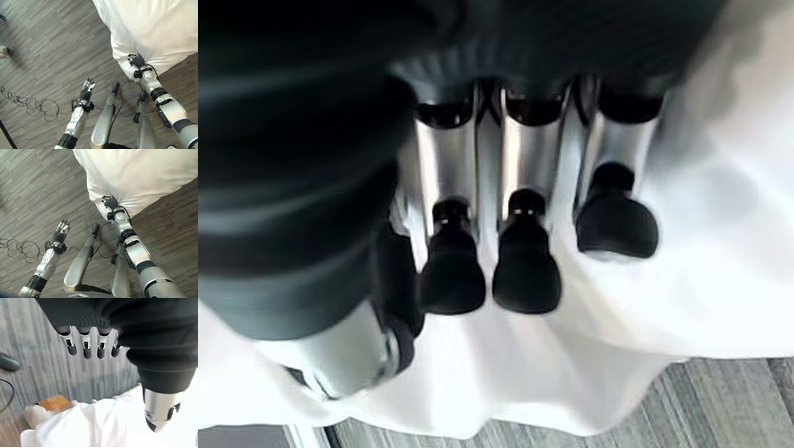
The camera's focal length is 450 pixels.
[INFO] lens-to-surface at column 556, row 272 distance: 10 centimeters
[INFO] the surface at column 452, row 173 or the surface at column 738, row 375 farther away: The surface at column 738, row 375
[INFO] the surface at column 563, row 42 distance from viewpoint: 8 centimeters
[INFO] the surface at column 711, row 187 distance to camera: 13 centimeters
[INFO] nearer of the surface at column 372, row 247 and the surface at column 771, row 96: The surface at column 372, row 247
